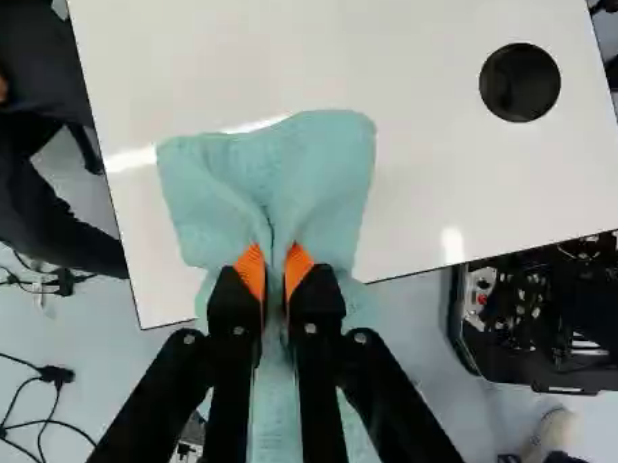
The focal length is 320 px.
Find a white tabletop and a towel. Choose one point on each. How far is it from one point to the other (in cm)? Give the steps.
White tabletop: at (354, 11), depth ≈ 37.3 cm
Towel: at (300, 179), depth ≈ 21.1 cm
Difference in the image plane ≈ 21.9 cm
Depth difference = 37.3 − 21.1 = 16.2 cm
Straight-line distance = √(difference in the image plane² + depth difference²) = √(21.9² + 16.2²) = 27.2 cm
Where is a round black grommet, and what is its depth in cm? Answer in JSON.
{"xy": [519, 84], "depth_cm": 35.8}
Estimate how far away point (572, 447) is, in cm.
104.6
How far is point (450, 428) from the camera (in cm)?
113.1
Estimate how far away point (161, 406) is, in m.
0.10
